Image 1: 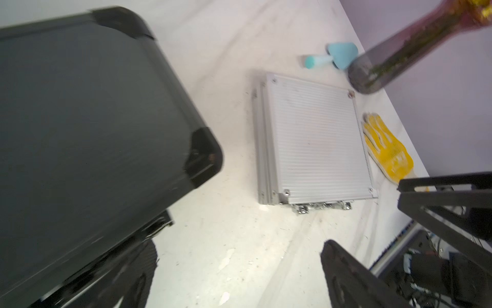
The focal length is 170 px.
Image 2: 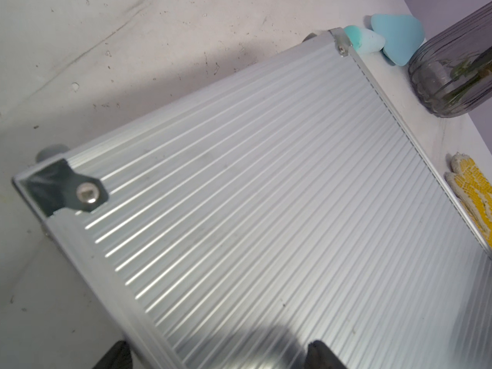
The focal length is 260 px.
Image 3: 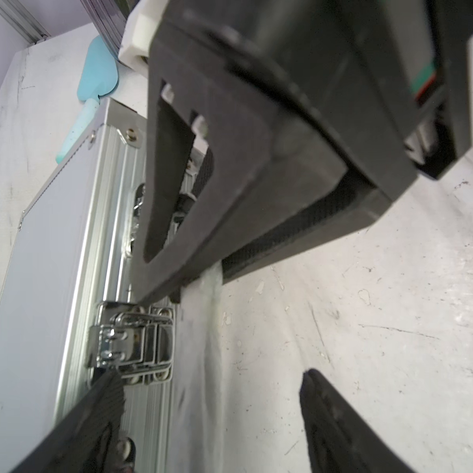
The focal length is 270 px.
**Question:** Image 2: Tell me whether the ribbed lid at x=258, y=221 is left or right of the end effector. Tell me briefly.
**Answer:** Should be right.

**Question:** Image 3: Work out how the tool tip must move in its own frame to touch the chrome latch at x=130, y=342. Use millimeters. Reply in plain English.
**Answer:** Estimate: 34 millimeters to the left, 6 millimeters up and 12 millimeters forward.

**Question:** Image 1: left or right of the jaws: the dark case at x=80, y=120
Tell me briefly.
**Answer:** Easy: left.

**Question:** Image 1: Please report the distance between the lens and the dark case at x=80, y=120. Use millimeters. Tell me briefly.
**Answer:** 156 millimeters, roughly.

